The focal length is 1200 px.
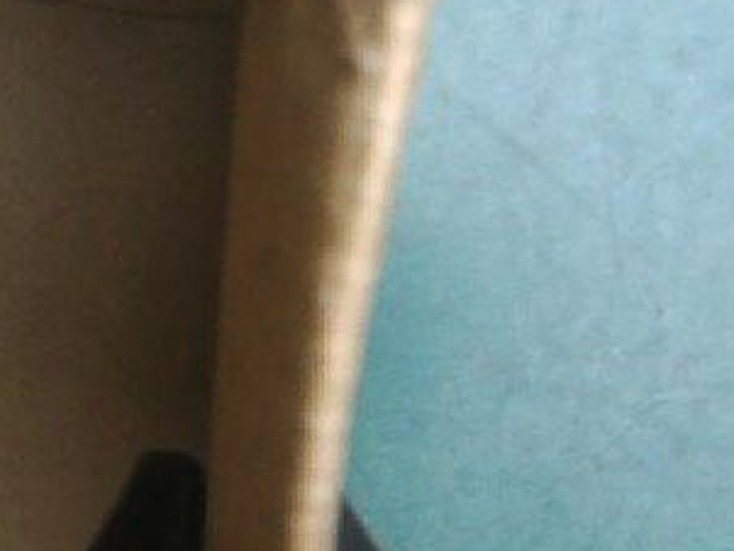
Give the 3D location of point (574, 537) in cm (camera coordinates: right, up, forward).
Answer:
(2.9, -3.7, 17.8)

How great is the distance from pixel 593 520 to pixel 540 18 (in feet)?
0.23

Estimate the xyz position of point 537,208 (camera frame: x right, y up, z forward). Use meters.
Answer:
(0.023, 0.009, 0.167)

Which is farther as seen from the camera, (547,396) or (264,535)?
(547,396)

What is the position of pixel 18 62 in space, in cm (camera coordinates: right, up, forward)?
(-4.4, 2.7, 14.7)

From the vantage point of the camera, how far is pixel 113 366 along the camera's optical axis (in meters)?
0.16

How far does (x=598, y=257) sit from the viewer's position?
0.558 feet

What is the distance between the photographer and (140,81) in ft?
0.49

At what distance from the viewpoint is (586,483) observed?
177 mm

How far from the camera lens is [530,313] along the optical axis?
6.69 inches

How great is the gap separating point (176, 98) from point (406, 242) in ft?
0.12

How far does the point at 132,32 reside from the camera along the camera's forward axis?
147 millimetres

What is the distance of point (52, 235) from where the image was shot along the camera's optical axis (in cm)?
15.3

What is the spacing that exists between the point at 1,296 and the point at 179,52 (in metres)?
0.04

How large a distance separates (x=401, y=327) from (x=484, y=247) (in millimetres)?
16

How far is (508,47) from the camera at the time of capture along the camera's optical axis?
16.1 centimetres

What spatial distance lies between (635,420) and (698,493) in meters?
0.01

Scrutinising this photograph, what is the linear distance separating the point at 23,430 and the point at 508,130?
0.08m

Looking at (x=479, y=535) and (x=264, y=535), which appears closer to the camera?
(x=264, y=535)

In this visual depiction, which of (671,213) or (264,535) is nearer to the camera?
(264,535)

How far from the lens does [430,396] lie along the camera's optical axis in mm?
170
